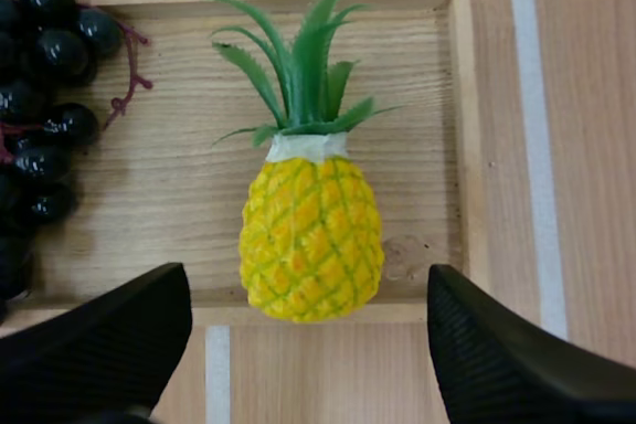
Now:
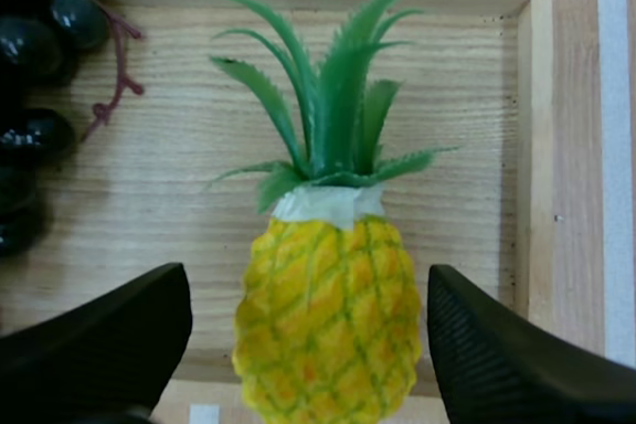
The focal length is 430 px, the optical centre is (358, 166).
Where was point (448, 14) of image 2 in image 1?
[393, 10]
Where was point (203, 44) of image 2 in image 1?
[199, 45]
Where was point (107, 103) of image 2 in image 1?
[123, 97]
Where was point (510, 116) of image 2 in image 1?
[446, 85]
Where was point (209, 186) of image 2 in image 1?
[210, 157]
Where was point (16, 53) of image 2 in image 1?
[55, 57]
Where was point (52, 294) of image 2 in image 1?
[86, 255]
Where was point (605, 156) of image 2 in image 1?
[525, 112]
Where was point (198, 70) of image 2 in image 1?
[196, 66]
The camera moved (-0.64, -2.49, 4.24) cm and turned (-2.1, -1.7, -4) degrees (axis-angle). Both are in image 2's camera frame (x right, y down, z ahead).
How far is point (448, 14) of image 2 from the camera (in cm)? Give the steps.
Same point in image 1: (393, 10)
Lens distortion: small
Corrected for the turn = (393, 10) rotated by (2.1, 1.7, 4) degrees = (418, -5)
Shift in x = 418 − 448 = -30 px
Pixels from centre = 418 − 358 = 60 px
Depth = (focal length × move right − pixels from centre × move ahead) / shift = (430 × (-0.64) − 60 × 4.24) / (-30) = (-275.2 − 254.4) / (-30) = -529.6 / (-30) = 17.7 cm
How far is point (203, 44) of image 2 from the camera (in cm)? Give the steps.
Same point in image 1: (199, 45)
Lens distortion: small
Corrected for the turn = (199, 45) rotated by (2.1, 1.7, 4) degrees = (221, 19)
Shift in y = 19 − 44 = -25 px
Pixels from centre = 19 − 166 = -147 px
Depth = (focal length × move down − pixels from centre × move ahead) / shift = (430 × (-2.49) − (-147) × 4.24) / (-25) = (-1070.7 − (-623.28)) / (-25) = -447.42 / (-25) = 17.9 cm
